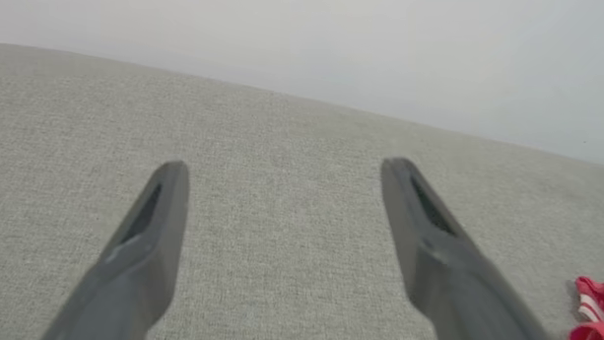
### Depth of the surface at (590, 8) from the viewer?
About 0.629 m

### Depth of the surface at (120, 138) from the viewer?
About 0.348 m

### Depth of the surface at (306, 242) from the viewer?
About 0.303 m

